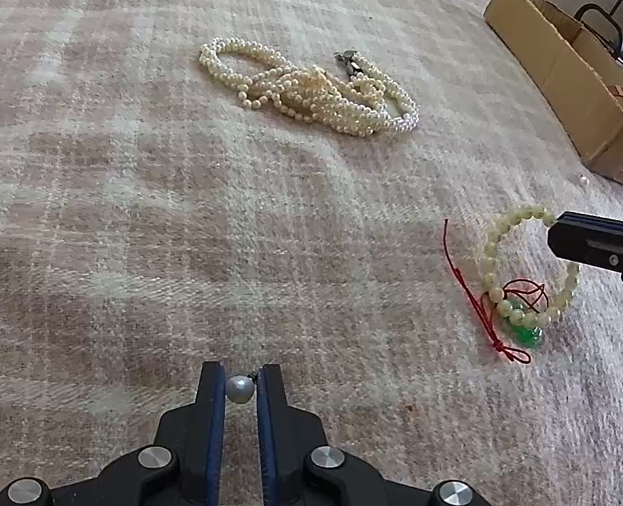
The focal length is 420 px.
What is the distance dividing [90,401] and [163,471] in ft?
0.20

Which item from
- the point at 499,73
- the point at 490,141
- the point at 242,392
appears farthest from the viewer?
the point at 499,73

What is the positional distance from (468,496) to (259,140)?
0.539 feet

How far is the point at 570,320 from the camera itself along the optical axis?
20.2 centimetres

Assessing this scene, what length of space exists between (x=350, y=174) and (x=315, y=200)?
26 mm

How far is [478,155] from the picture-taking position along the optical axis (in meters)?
0.24

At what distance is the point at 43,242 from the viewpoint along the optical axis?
12.9cm

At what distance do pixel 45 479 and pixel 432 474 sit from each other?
0.438ft

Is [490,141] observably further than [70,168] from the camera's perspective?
Yes

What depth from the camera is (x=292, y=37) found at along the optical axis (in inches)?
9.71

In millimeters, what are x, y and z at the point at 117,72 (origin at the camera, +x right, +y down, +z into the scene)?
(-95, -94, 184)

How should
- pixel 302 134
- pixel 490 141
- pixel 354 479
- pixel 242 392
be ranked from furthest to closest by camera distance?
1. pixel 490 141
2. pixel 302 134
3. pixel 242 392
4. pixel 354 479

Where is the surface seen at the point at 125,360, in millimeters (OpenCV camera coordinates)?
(-59, 35, 122)

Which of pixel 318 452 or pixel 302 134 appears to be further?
pixel 302 134

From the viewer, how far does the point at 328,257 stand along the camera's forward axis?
0.17 m

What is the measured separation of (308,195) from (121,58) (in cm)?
12.6

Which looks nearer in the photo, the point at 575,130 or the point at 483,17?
the point at 575,130

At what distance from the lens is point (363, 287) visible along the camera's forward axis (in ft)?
0.55

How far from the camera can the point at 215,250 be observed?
0.15m

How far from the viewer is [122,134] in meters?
0.17

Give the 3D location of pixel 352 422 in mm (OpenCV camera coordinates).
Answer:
(16, 59, 138)

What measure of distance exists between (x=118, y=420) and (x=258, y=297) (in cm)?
6.5

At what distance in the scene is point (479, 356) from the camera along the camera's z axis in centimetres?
16.9
